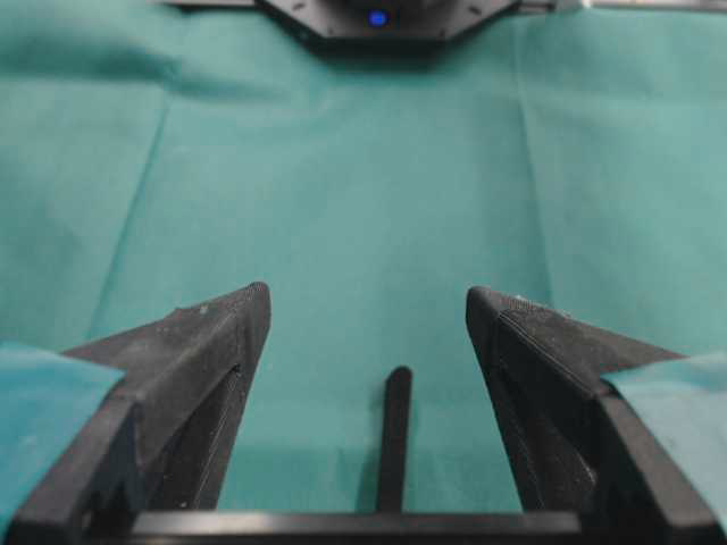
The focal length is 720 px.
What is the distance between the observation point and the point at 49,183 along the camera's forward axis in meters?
0.39

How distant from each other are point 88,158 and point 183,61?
9.4 centimetres

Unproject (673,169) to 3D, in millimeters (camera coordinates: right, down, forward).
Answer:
(184, -56, 415)

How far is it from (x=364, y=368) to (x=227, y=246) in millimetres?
101

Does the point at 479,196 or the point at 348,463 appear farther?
the point at 479,196

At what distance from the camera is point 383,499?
27.9 centimetres

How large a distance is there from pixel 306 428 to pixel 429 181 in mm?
167

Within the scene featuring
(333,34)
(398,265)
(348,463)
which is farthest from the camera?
(333,34)

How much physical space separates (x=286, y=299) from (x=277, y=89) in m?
0.16

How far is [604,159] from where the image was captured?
418mm

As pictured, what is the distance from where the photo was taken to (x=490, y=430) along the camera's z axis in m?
0.30

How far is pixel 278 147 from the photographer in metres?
0.42

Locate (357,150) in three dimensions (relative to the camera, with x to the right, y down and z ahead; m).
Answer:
(0.003, -0.068, 0.423)

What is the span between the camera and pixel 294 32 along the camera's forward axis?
0.47 metres

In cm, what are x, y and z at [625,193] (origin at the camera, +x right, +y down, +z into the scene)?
(15.2, -4.1, 40.1)

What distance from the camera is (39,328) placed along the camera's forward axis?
328 millimetres

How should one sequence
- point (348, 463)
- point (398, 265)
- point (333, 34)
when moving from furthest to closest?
point (333, 34), point (398, 265), point (348, 463)

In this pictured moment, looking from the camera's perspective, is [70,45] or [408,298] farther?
[70,45]

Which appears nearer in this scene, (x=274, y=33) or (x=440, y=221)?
(x=440, y=221)

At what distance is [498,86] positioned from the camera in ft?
1.49

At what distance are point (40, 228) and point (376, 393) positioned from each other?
0.640 feet

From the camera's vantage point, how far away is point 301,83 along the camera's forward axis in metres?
0.45

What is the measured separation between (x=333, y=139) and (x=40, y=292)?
18.4 cm
